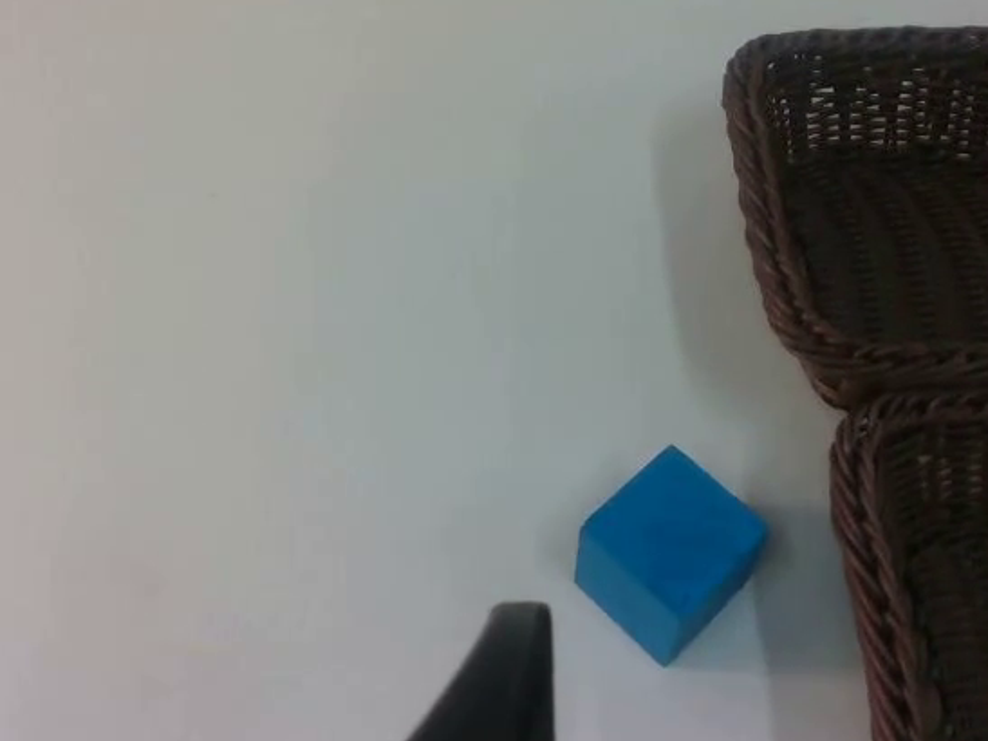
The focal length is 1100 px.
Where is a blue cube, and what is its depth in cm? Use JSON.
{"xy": [669, 548], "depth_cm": 38.6}
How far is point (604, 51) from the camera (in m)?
0.605
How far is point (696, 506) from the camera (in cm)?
39.5
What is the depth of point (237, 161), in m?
0.545
